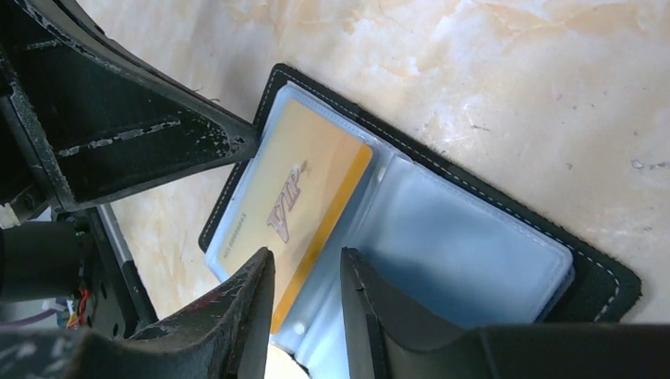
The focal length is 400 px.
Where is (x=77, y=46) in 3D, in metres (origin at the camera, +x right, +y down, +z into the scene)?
(-0.091, -0.050, 0.138)

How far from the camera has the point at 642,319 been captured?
0.097 meters

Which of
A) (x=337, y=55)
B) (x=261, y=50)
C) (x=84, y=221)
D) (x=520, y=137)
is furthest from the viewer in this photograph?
(x=84, y=221)

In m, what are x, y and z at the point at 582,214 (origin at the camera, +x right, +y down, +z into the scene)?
(0.065, 0.007, 0.107)

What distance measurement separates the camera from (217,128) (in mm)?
171

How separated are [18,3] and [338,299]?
14.8 cm

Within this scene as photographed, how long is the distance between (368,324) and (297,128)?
10.3cm

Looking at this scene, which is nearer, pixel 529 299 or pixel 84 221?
pixel 529 299

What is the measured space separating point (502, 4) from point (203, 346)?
12.5cm

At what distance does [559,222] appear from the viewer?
0.361ft

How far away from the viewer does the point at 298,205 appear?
0.160 metres

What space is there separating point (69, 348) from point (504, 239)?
0.355ft

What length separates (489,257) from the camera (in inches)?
4.59

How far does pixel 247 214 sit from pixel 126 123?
63 millimetres

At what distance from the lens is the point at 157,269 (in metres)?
0.262

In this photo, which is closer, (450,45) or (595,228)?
(595,228)

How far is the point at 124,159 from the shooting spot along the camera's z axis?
6.23 inches

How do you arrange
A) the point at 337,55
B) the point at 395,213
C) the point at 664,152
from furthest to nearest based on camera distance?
1. the point at 337,55
2. the point at 395,213
3. the point at 664,152

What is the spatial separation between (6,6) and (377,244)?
15.0 cm

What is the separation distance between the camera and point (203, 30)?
0.236 metres

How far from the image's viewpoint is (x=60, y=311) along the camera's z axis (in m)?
0.356

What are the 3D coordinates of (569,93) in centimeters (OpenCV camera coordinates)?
(6.3, -2.6, 11.0)

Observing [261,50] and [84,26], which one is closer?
[84,26]
